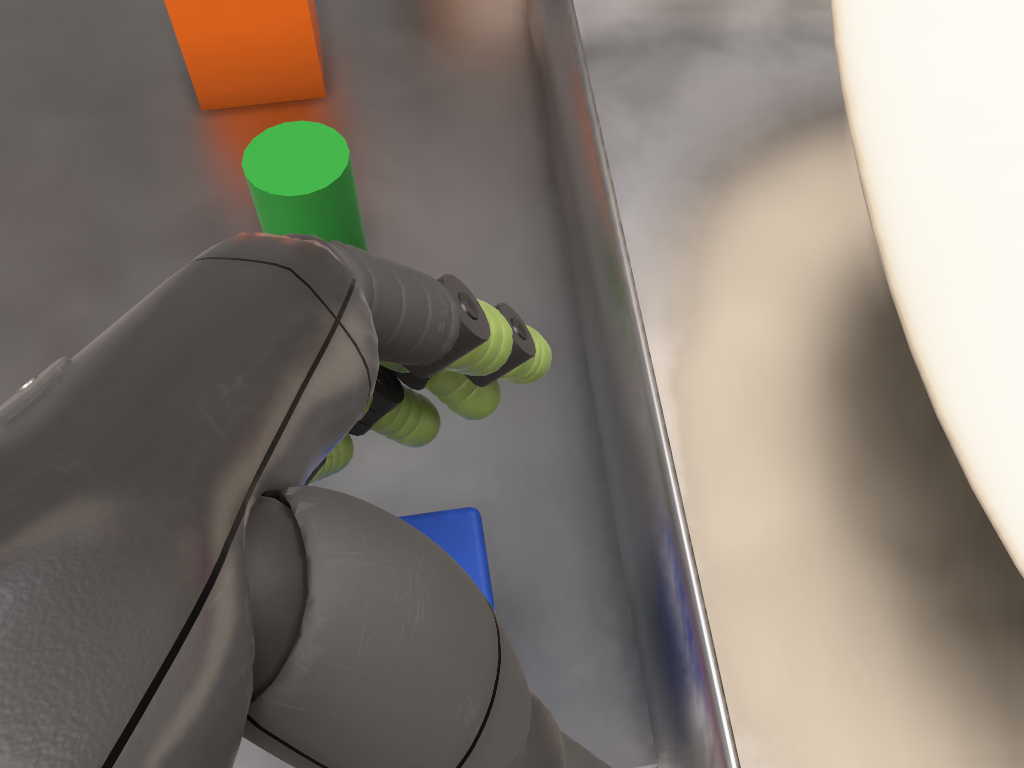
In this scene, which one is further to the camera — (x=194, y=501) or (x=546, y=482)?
(x=546, y=482)

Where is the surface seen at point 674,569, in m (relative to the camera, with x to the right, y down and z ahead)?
(0.038, 0.044, 0.218)

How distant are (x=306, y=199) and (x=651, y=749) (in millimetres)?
202

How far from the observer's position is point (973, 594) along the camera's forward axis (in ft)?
0.943

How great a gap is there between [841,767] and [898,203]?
0.156m

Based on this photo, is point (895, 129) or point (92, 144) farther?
point (92, 144)

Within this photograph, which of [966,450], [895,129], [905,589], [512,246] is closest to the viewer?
[966,450]

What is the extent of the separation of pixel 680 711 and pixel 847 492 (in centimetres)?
11.7

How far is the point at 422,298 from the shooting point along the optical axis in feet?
0.541

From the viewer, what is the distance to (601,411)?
0.310 m

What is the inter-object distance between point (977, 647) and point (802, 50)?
28.1 centimetres

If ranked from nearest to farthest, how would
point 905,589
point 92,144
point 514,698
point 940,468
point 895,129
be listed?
point 514,698 < point 895,129 < point 905,589 < point 940,468 < point 92,144

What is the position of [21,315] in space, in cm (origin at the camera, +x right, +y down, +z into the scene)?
(-18.5, -2.6, 34.8)

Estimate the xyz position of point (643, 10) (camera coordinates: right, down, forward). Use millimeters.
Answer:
(64, -181, 446)

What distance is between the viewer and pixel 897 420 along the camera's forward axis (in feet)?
1.055

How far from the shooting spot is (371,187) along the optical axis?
1.265 feet

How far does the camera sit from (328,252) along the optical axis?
0.137 metres

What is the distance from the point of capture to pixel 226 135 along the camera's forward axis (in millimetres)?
402

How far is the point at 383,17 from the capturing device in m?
0.447

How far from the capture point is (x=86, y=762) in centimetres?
7.0

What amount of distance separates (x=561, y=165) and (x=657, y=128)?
0.209 ft

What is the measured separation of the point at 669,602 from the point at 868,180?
0.124 m

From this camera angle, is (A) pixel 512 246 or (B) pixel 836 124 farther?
(B) pixel 836 124
